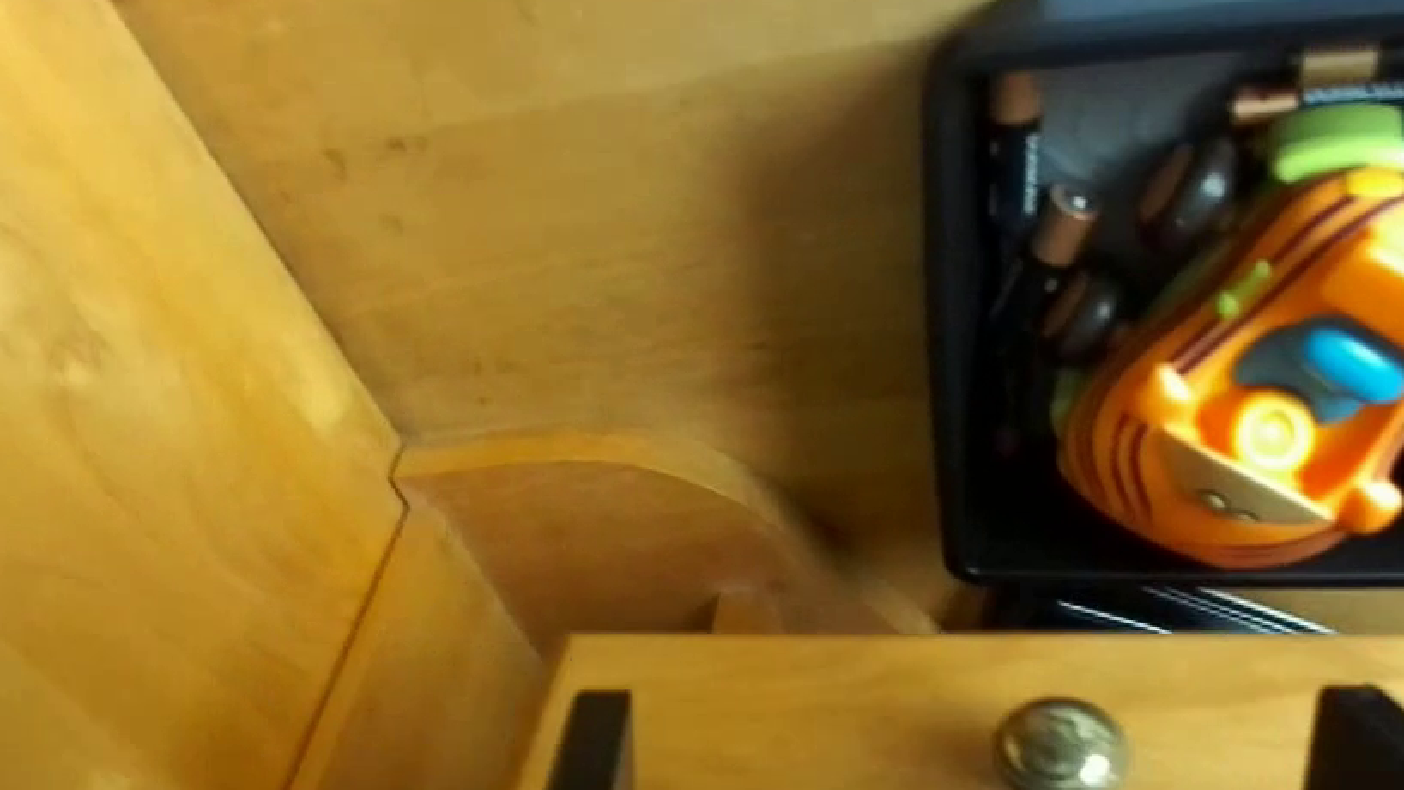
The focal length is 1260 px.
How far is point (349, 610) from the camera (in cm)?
39.7
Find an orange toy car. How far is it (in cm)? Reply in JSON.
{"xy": [1356, 309], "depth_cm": 26.3}
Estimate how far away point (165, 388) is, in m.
0.332
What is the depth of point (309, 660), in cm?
37.8
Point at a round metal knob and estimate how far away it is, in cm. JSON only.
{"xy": [1073, 768], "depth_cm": 20.4}
